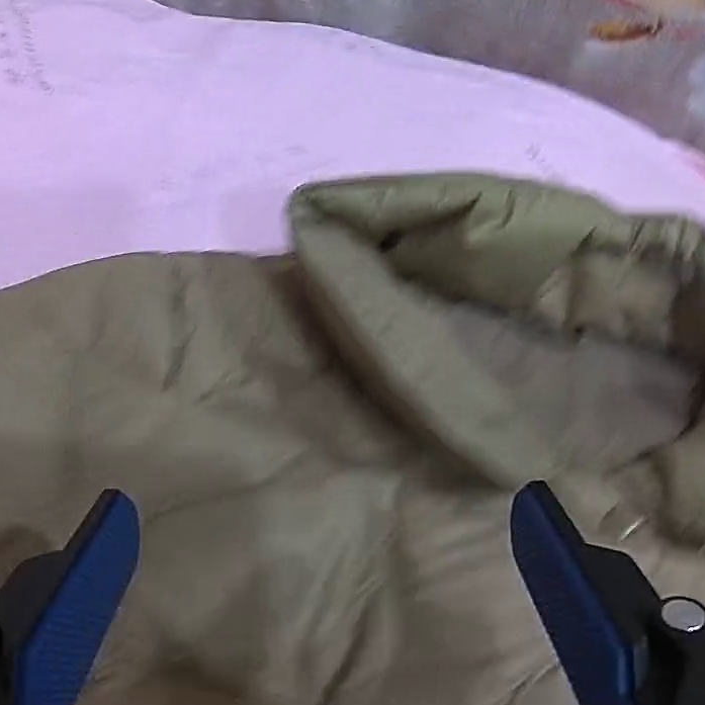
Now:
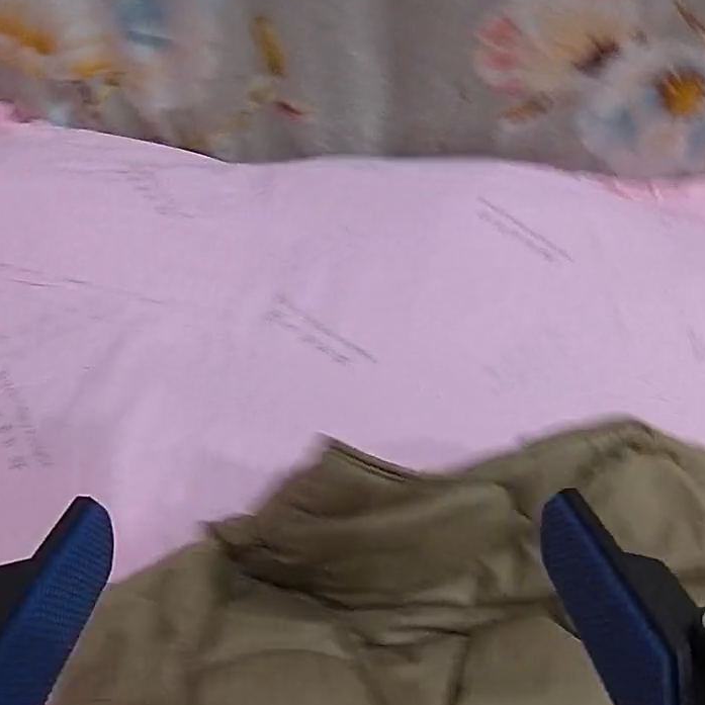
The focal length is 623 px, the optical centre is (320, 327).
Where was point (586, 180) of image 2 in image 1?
[676, 152]
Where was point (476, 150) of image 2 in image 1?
[539, 64]
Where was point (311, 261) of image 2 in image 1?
[219, 202]
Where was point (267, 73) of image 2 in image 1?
out of view
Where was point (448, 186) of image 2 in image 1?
[484, 112]
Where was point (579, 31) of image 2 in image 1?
out of view
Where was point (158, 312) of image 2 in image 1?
out of view
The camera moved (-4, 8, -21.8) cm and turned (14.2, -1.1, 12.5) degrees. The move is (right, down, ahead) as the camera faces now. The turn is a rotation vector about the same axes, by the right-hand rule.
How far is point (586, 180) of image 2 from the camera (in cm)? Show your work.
Same point in image 1: (676, 152)
Lens distortion: too large to triangulate
Estimated depth ≈ 66.5 cm
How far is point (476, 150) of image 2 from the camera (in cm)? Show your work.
Same point in image 1: (539, 64)
Lens distortion: too large to triangulate
Estimated depth ≈ 67.2 cm
